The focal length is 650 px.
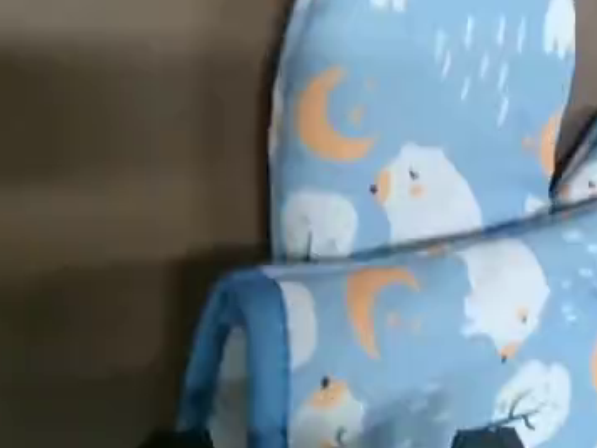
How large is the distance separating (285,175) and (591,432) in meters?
0.16

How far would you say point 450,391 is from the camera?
17.7 centimetres

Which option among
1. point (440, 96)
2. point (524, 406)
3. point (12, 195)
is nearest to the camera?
point (12, 195)

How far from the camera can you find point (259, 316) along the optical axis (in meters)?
0.14

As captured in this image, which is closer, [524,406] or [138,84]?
[138,84]

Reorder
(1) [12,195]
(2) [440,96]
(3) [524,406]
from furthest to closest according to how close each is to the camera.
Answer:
(3) [524,406] > (2) [440,96] > (1) [12,195]

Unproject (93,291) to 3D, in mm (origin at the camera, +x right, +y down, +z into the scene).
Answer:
(-52, 17, 174)

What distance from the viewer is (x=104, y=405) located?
185mm

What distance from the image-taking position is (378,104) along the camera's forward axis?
17.1cm

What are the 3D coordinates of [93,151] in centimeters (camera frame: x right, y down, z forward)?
(-4.9, -1.7, 16.5)

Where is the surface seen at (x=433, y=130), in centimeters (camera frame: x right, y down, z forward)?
(3.9, -2.7, 18.3)

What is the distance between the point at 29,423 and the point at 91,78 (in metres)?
0.09

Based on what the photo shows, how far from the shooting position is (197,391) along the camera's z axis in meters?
0.16

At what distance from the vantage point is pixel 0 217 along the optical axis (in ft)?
0.52

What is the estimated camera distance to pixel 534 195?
21.6 centimetres

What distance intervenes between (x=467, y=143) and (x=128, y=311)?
108 millimetres

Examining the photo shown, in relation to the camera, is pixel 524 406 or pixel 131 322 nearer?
pixel 131 322

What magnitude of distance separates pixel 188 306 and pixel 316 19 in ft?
0.28

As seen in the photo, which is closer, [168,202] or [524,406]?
[168,202]

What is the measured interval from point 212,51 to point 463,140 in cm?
7.6

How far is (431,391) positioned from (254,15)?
110 millimetres

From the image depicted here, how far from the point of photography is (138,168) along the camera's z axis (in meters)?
0.17

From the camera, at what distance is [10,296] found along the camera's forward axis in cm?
16.5
